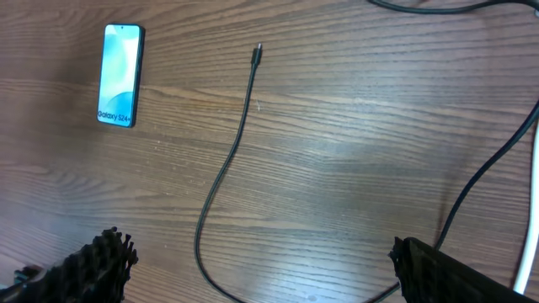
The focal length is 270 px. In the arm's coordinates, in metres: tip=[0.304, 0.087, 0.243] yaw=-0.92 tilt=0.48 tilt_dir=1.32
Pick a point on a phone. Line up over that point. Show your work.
Phone: at (124, 34)
Where the gripper would land: (331, 168)
Error right in the image ≈ -0.315 m
Error up in the image ≈ 0.194 m
Image right, in the arm's axes = (cos(yaw), sin(yaw)) = (cos(-0.92), sin(-0.92)) = (0.606, -0.796)
Image up, in the arm's axes = (-sin(yaw), cos(yaw)) = (0.796, 0.606)
Move = error right × image right + error up × image up = -0.315 × (0.606, -0.796) + 0.194 × (0.796, 0.606) = (-0.036, 0.368) m
Target = tip + move = (0.304, 0.087) + (-0.036, 0.368) = (0.268, 0.455) m
Length of the move = √((-0.036)² + 0.368²) = 0.370 m
Lined up already (within 0.02 m)? 0.370 ≥ 0.02, so no
